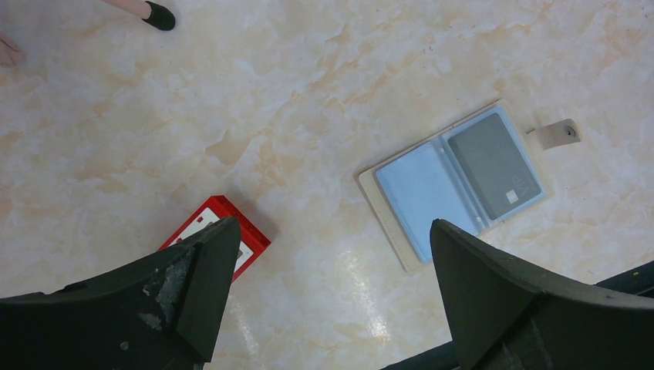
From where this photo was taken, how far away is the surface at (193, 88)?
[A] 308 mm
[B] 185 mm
[A]
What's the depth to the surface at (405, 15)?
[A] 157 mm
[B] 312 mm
[B]
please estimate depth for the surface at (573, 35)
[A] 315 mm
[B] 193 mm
[A]
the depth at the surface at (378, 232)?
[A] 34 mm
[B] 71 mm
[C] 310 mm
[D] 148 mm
[C]
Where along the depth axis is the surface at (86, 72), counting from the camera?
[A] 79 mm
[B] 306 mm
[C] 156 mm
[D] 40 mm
[B]
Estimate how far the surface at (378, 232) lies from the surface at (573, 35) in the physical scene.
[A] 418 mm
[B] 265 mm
[B]
